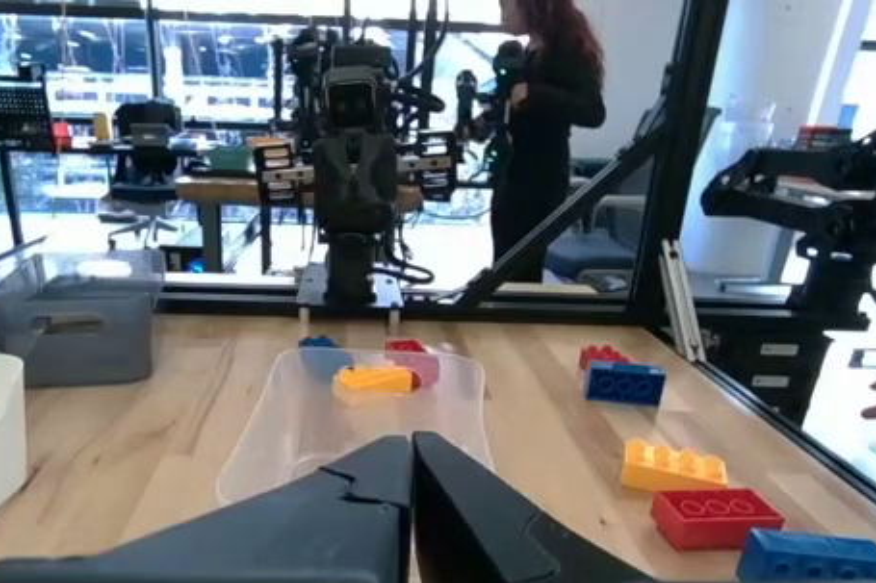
Out of the blue block near (788,557) and the yellow brick near (659,470), the one positioned farther from the gripper's fingertips is the yellow brick.
The blue block near (788,557) reaches the red block near (705,520) after moving, by the camera's directions, 2.3cm left, 0.9cm up and 3.9cm forward.
